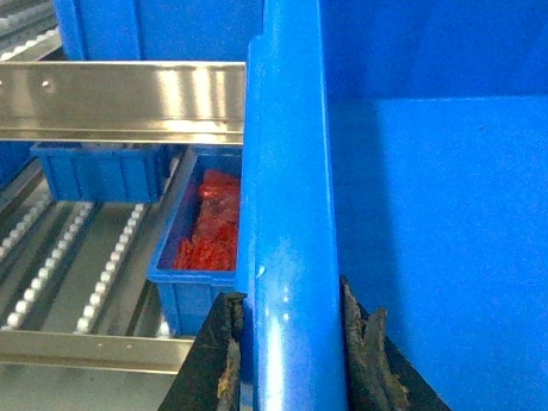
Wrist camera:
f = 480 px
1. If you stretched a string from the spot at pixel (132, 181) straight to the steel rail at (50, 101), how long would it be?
734 millimeters.
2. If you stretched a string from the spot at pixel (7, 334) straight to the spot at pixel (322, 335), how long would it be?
906 millimeters.
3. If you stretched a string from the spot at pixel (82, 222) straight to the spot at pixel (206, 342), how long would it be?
1272 millimeters.
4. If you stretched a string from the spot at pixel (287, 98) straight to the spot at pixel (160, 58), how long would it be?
474 millimeters.
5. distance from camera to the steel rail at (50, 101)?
555 millimeters.
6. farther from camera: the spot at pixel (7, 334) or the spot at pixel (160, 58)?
The spot at pixel (7, 334).
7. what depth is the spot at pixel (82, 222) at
1248 millimeters.
